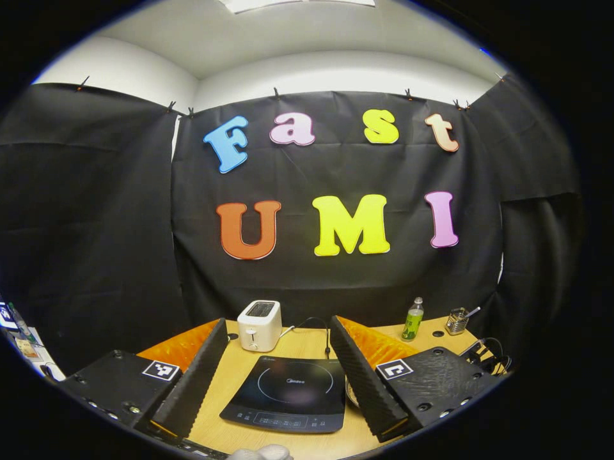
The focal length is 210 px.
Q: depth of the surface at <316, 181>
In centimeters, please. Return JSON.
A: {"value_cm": 88.9}
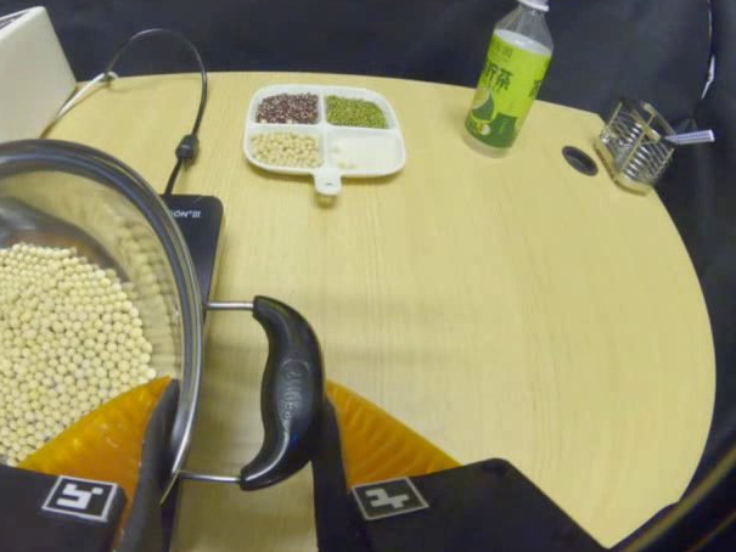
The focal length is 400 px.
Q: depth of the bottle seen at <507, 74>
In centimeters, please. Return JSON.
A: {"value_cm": 32.2}
